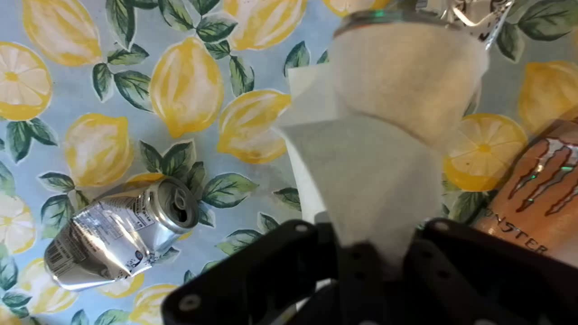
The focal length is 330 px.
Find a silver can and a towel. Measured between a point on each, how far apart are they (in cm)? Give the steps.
Silver can: at (124, 233), depth ≈ 31.8 cm
Towel: at (370, 176), depth ≈ 13.1 cm
Offset in the image plane ≈ 20.0 cm
Depth offset = 31.8 − 13.1 = 18.7 cm
Straight-line distance = √(offset in the image plane² + depth offset²) = √(20.0² + 18.7²) = 27.4 cm
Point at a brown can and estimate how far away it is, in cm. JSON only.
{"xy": [537, 194], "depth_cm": 27.7}
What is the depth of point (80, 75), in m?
0.317
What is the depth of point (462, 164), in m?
0.313
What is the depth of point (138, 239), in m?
0.319
